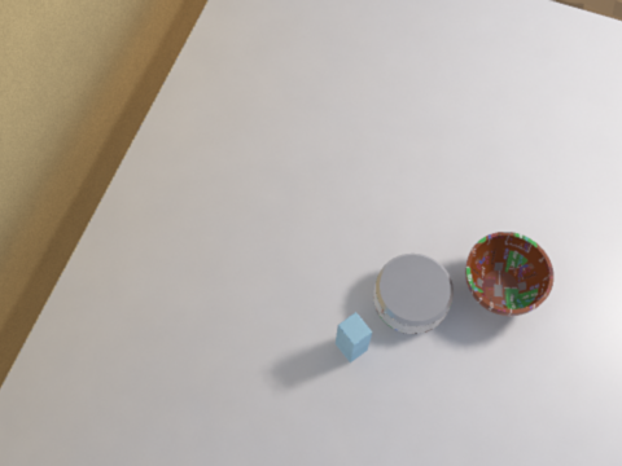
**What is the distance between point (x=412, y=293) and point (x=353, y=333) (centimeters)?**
9 centimetres

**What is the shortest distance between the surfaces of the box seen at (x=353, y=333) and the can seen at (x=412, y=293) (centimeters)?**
3 centimetres

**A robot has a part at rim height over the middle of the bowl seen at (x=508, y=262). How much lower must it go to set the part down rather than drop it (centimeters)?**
5 centimetres

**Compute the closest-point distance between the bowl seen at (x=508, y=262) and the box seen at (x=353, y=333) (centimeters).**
12 centimetres

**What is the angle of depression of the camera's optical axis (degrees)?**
64 degrees

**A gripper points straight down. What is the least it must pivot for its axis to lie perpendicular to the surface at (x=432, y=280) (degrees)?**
0 degrees

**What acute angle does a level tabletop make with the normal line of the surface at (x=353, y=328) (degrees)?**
89 degrees

